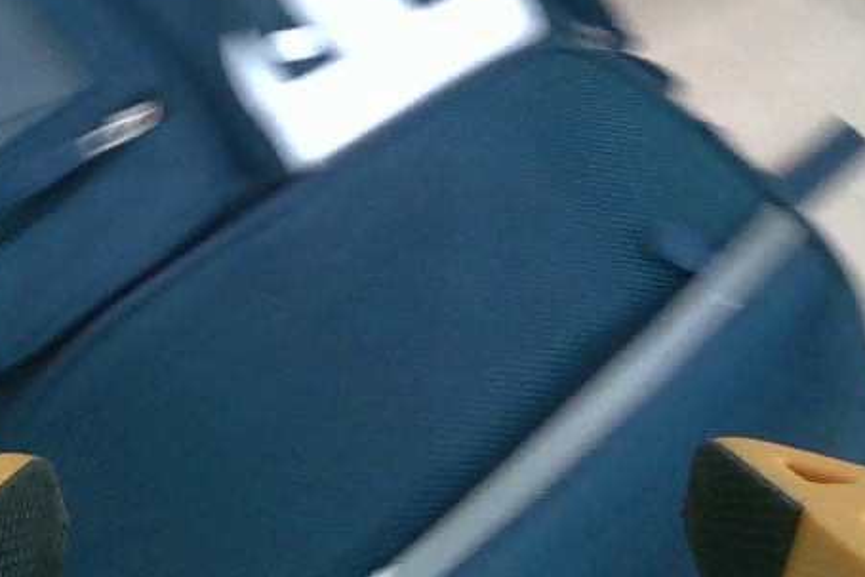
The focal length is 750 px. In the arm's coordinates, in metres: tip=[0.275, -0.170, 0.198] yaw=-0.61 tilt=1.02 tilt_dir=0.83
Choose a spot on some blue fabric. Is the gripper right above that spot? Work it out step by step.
Blue fabric: pixel (387, 328)
Spot straight below the gripper: (291, 575)
Error right in the picture ≈ 0.022 m
Error up in the picture ≈ 0.062 m
Picture right, in the arm's axes = (cos(yaw), sin(yaw)) = (cos(-0.61), sin(-0.61)) = (0.820, -0.573)
Picture up, in the arm's axes = (-sin(yaw), cos(yaw)) = (0.573, 0.820)
Move = error right × picture right + error up × picture up = 0.022 × (0.820, -0.573) + 0.062 × (0.573, 0.820) = (0.054, 0.038) m
New position = tip + move = (0.275, -0.170) + (0.054, 0.038) = (0.329, -0.132) m
Distance to move = √(0.054² + 0.038²) = 0.066 m
Lined up (within 0.02 m)? 0.066 ≥ 0.02, so no
